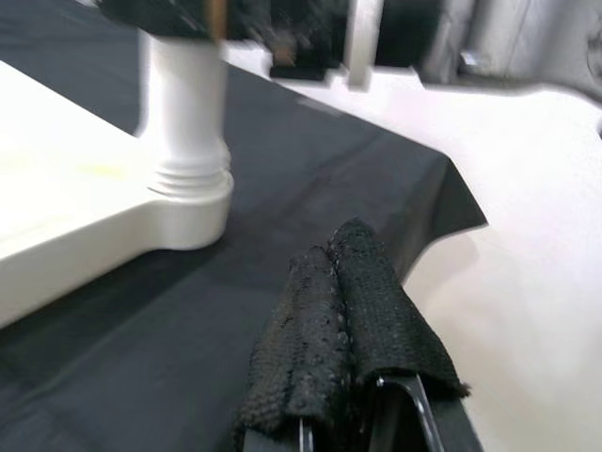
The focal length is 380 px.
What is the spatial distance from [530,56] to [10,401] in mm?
232

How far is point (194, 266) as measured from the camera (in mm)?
220

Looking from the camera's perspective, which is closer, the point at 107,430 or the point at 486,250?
the point at 107,430

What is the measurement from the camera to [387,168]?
38.0cm

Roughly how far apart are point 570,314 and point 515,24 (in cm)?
49.2

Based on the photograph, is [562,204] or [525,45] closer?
[525,45]

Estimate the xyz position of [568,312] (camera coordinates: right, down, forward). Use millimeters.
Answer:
(342, 113, 495)

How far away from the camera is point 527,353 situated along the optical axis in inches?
21.87

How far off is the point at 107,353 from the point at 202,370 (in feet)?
0.140

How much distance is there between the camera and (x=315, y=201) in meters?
0.301

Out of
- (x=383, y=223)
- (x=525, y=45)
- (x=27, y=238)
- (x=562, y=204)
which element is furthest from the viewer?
(x=562, y=204)

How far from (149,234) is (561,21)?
0.205 metres

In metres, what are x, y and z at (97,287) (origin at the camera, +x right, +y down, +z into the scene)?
(-0.106, 0.032, 0.196)

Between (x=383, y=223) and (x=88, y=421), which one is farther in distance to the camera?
(x=383, y=223)

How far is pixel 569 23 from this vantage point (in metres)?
0.125

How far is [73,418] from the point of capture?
0.148 metres

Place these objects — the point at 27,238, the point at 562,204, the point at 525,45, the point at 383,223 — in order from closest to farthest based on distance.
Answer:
the point at 525,45 < the point at 27,238 < the point at 383,223 < the point at 562,204

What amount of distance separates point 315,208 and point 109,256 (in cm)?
14.8

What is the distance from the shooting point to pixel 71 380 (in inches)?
6.23

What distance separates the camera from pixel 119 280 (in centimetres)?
20.2

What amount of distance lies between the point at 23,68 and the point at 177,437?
15.11 inches

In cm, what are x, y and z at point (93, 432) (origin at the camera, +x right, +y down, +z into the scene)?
(-8.1, 7.9, 14.5)

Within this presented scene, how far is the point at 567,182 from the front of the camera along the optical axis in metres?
0.427
